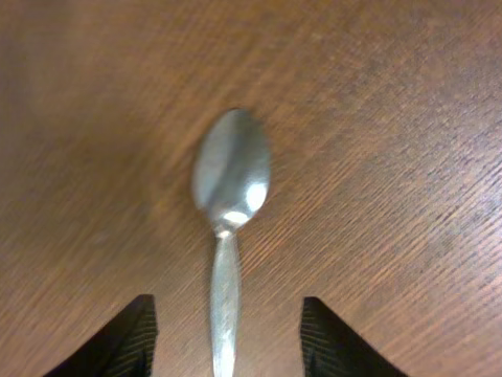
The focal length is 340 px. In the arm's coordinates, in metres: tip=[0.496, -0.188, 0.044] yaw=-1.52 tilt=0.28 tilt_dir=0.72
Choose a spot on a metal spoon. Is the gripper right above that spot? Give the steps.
Metal spoon: pixel (230, 181)
Spot straight below the gripper: (244, 246)
Offset right in the image ~ -0.006 m
Offset up in the image ~ 0.028 m
Image right, in the arm's axes = (cos(yaw), sin(yaw)) = (cos(-1.52), sin(-1.52)) = (0.051, -0.999)
Image up, in the arm's axes = (-sin(yaw), cos(yaw)) = (0.999, 0.051)
Move = offset right * image right + offset up * image up = -0.006 * (0.051, -0.999) + 0.028 * (0.999, 0.051) = (0.028, 0.007) m
Goal = tip + move = (0.496, -0.188) + (0.028, 0.007) = (0.524, -0.181) m
Length of the move = sqrt(0.028**2 + 0.007**2) = 0.029 m
Lined up (within 0.02 m)? 0.029 >= 0.02, so no
